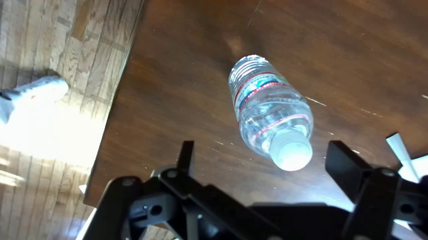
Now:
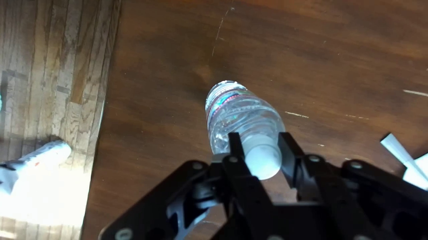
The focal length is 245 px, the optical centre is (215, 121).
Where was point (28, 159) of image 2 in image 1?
[24, 90]
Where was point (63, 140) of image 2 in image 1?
[61, 76]
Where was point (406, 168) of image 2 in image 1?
[401, 165]
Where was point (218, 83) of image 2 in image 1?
[246, 56]
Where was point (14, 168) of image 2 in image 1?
[10, 98]
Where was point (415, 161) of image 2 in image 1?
[411, 161]
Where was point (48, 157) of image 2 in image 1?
[44, 91]
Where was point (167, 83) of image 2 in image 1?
[195, 48]
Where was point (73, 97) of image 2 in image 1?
[74, 32]
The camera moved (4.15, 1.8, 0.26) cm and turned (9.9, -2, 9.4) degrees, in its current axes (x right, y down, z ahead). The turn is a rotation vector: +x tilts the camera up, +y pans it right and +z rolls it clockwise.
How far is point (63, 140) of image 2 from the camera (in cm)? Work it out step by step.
Match in image 1: (61, 76)
Lens distortion: small
Without the rotation = (61, 76) rotated by (-9.9, 2, -9.4) degrees = (72, 143)
Shift in x = 72 - 63 = 9 px, too small to triangulate
Depth ≈ 122.2 cm
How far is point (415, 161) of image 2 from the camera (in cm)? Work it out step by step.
Match in image 1: (411, 161)
Lens distortion: small
Without the rotation = (411, 161) rotated by (-9.9, 2, -9.4) degrees = (440, 172)
Shift in x = 440 - 415 = 25 px
Pixels from centre = 440 - 215 = 225 px
Depth = (focal length · move right - pixels from centre · move ahead) / shift = (245 · 4.15 - 225 · 0.26) / 25 = (1016.75 - 58.5) / 25 = 958.25 / 25 = 38.3 cm
